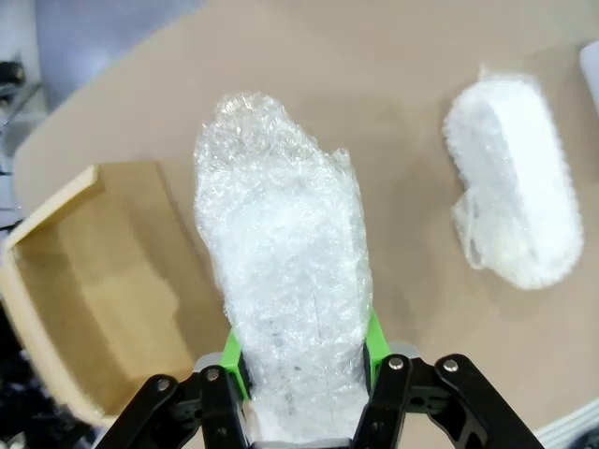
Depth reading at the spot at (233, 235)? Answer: 4.4 inches
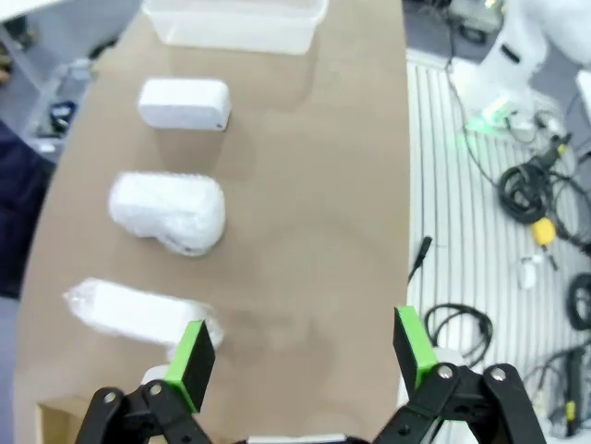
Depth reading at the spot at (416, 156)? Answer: 26.5 inches
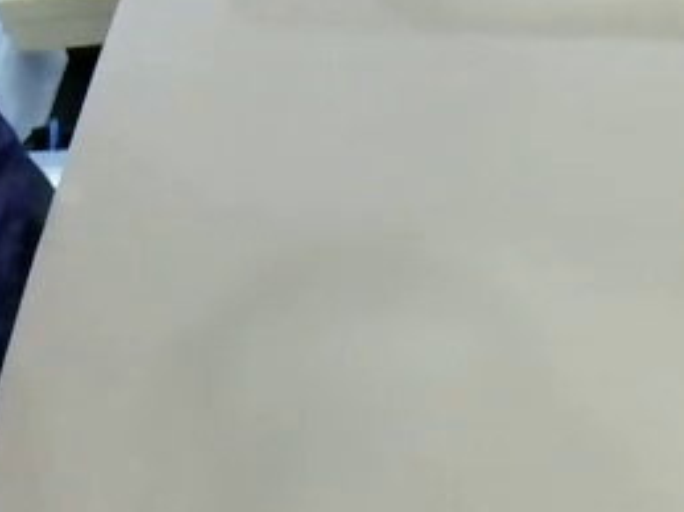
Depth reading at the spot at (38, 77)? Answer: 69.0 inches
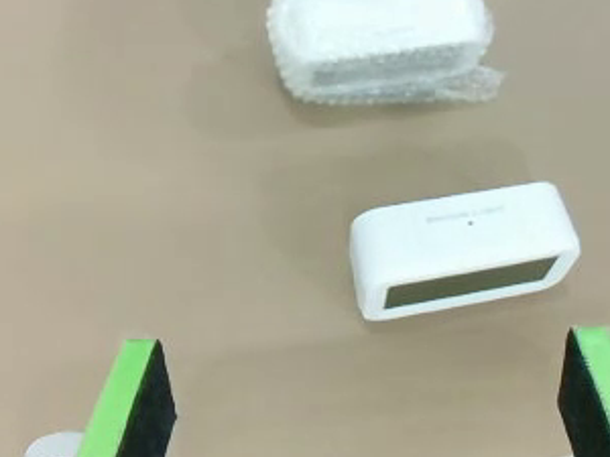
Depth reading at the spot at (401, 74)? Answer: 20.4 inches
